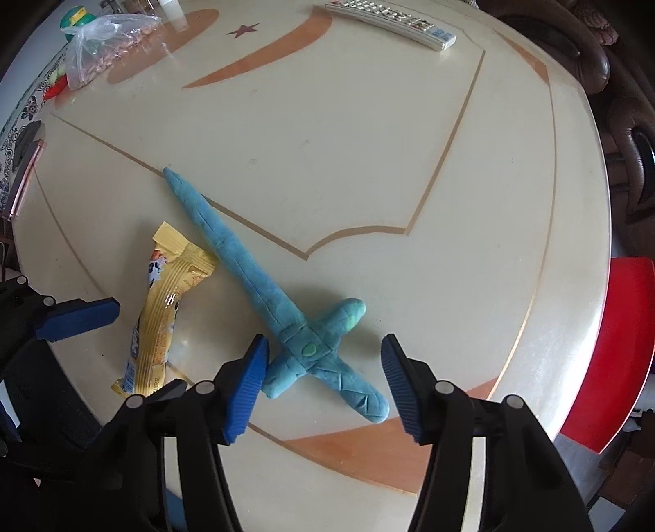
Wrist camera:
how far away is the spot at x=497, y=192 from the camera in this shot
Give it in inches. 5.3 in.
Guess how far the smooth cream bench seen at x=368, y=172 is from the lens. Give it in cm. 13.8 cm.
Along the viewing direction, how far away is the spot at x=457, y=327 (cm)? 12.6 cm.
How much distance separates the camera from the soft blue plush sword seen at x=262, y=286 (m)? 0.119 m.
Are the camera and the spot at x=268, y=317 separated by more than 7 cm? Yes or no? Yes.
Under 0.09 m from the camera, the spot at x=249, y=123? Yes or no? No.
